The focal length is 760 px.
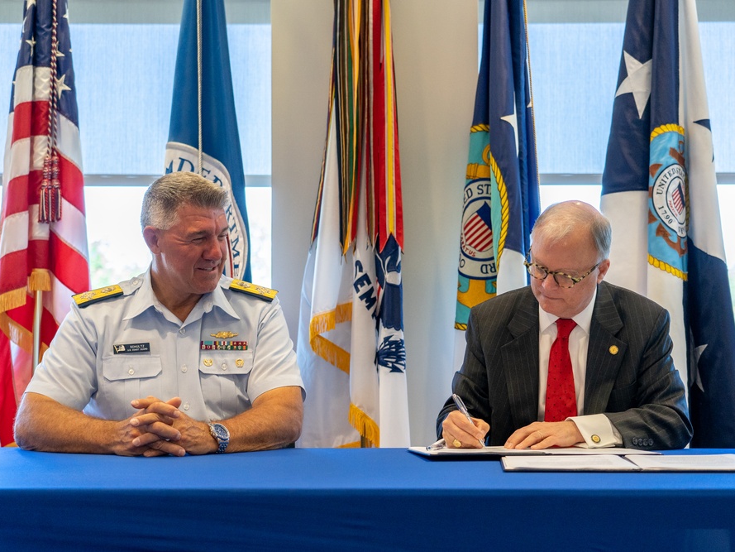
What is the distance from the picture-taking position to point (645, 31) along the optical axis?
309cm

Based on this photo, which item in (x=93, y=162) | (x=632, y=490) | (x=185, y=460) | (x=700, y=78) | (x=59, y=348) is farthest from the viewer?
(x=93, y=162)

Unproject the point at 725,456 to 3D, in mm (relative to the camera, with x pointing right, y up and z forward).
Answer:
(789, -397, 1659)

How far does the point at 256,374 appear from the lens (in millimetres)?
2215

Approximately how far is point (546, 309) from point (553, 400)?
258 mm

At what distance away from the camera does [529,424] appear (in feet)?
6.52

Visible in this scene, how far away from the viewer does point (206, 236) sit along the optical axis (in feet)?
7.26

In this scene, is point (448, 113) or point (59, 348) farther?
point (448, 113)

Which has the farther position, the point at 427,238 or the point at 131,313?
the point at 427,238

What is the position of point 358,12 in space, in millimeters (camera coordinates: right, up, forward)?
(-37, 1082, 3126)

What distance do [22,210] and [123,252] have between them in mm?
602

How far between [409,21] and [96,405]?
218 cm

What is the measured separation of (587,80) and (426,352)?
5.03 feet

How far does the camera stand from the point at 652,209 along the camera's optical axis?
9.78ft

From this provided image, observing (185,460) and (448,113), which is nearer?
(185,460)

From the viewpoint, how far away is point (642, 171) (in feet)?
10.00

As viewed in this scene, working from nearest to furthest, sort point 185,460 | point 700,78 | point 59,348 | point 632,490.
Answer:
point 632,490, point 185,460, point 59,348, point 700,78

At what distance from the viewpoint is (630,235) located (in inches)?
120

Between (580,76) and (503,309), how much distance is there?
6.09 ft

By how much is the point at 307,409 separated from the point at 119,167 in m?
1.50

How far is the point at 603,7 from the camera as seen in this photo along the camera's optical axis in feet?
12.0

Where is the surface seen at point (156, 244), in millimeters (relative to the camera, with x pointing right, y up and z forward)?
(-627, 94, 2271)

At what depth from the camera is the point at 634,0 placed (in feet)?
10.3
